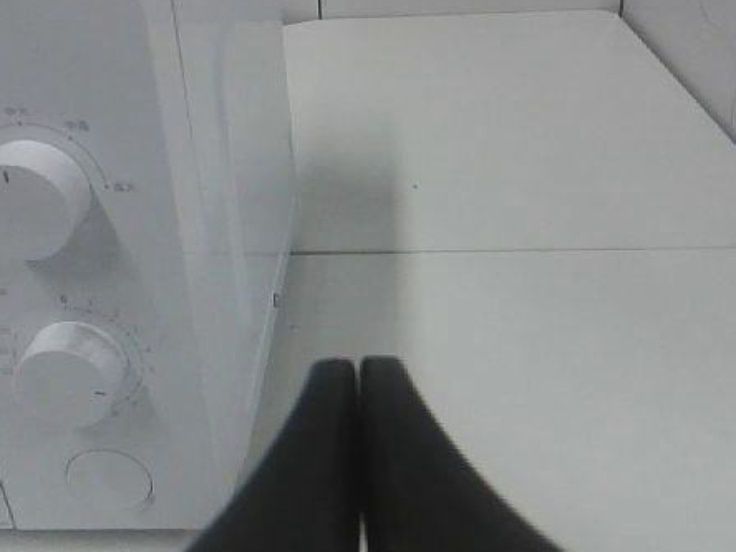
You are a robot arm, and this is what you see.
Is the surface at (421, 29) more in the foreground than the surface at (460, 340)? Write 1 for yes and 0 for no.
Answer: 0
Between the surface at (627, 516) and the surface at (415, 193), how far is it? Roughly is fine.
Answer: 24 cm
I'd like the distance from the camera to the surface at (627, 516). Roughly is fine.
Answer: 31 cm
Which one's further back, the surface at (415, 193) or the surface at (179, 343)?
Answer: The surface at (415, 193)
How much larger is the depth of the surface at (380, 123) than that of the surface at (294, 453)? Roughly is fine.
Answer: 49 cm
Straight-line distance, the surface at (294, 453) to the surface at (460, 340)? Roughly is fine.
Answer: 30 cm
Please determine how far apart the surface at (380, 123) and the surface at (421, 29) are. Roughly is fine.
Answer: 22 cm
